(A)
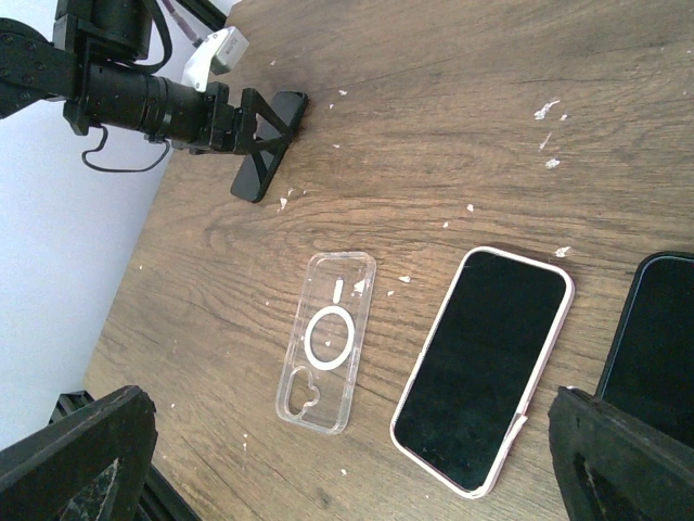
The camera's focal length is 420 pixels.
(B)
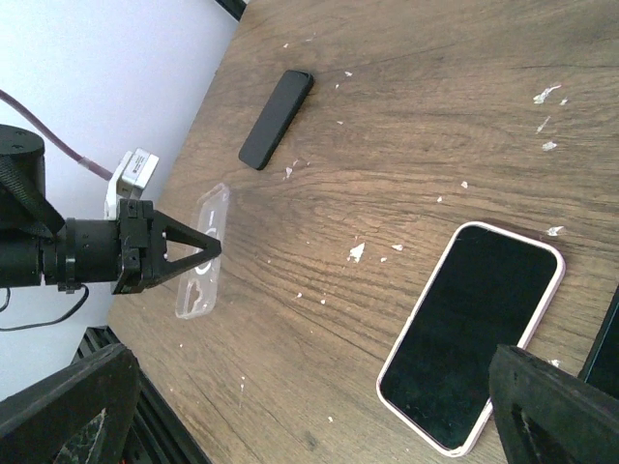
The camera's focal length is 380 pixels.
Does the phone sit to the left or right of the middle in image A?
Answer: Right.
